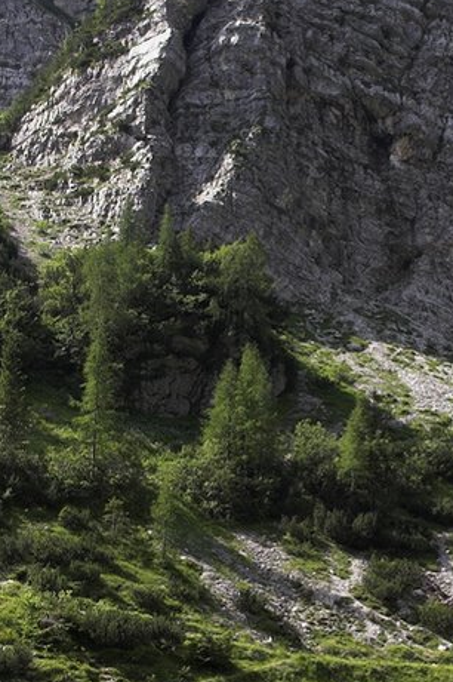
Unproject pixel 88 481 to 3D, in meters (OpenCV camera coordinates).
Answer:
(-10.75, 11.16, 78.96)

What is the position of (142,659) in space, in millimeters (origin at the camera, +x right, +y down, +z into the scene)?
(-4957, 18746, 57835)

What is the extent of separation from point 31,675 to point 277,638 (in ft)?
59.2

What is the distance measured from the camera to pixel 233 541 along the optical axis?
77.5 meters

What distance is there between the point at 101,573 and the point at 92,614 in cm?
804

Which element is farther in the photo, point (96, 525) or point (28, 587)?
point (96, 525)

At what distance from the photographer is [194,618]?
64.2 meters

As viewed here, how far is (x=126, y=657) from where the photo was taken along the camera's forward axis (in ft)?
189

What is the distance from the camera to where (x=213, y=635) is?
61.0m

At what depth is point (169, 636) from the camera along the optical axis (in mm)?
59260

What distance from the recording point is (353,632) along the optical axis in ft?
220

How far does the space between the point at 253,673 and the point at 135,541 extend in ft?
58.6

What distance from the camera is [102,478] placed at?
80.3 metres

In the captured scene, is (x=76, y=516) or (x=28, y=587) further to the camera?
(x=76, y=516)

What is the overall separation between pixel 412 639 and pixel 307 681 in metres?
11.4

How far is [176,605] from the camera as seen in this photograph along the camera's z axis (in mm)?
65414

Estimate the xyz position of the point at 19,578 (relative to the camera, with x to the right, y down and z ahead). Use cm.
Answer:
(-1310, 1528, 6402)

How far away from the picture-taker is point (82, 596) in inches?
2464

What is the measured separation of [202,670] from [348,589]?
1826 cm

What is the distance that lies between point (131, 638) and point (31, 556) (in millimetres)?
10989

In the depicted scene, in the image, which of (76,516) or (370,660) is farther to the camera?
(76,516)
